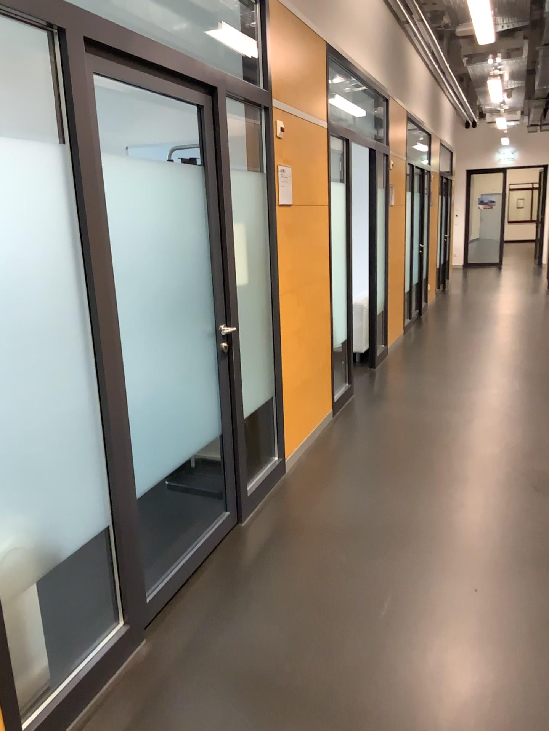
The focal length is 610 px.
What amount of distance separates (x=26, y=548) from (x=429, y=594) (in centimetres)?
158

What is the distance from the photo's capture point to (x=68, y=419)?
1.88 metres

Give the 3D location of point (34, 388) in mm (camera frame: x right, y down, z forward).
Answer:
(-675, 87, 1724)

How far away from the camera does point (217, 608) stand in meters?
2.42

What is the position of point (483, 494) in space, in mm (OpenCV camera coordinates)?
(1134, 738, 3295)

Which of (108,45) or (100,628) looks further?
(100,628)

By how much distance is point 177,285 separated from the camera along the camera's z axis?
2494mm

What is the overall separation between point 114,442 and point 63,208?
0.77 meters

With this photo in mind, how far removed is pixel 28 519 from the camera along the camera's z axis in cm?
173

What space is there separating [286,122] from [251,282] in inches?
38.3

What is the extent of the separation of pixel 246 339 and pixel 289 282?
627 mm

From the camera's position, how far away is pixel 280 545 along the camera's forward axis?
288 centimetres

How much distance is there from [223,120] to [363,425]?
247cm

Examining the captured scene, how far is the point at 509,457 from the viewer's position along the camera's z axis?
12.3 ft

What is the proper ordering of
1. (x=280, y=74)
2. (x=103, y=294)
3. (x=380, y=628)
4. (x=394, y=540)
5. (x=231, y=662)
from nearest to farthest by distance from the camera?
(x=103, y=294) < (x=231, y=662) < (x=380, y=628) < (x=394, y=540) < (x=280, y=74)

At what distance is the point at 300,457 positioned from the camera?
397 cm

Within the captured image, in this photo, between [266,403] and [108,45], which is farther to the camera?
[266,403]

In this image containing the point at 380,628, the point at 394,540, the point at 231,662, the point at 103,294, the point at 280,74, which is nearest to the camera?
the point at 103,294

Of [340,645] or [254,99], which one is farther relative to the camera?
[254,99]

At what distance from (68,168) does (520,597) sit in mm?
2290

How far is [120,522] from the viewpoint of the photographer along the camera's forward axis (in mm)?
2076

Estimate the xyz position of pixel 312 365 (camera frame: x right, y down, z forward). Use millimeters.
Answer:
(263, 55, 4172)

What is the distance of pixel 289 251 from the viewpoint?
3629mm
